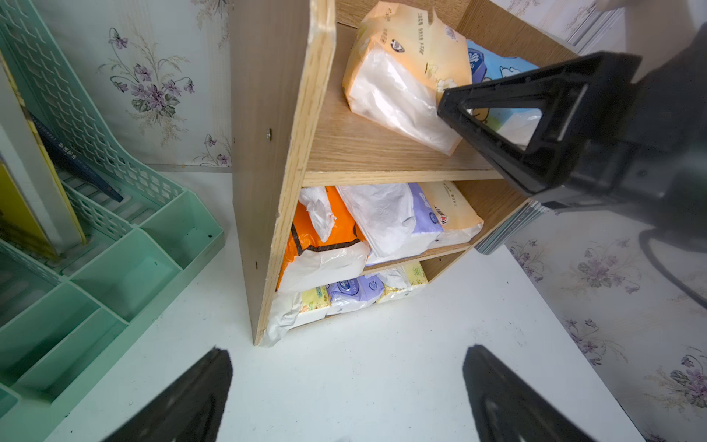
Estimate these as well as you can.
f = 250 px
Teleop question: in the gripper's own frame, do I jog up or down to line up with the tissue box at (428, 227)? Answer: down
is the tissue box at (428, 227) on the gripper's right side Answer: yes
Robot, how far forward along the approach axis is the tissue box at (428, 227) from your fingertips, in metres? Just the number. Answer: 0.189
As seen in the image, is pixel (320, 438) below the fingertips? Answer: yes
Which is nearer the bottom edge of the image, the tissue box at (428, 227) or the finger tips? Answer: the finger tips
